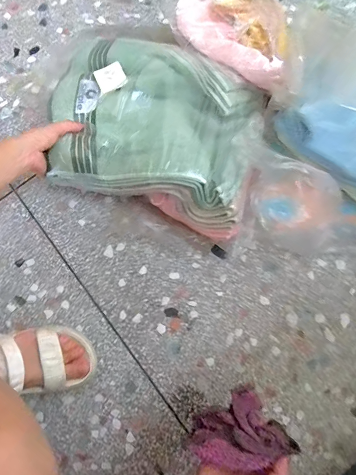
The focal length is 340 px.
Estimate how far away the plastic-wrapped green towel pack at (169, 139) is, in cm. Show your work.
Endpoints: (51, 92), (249, 163)
Real size: about 37.0 cm
Size in pixels = sqrt((249 - 51)^2 + (163 - 92)^2) = 210 px
Depth = focal length * real size / size in pixels = 340 * 37.0 / 210 = 59.9 cm
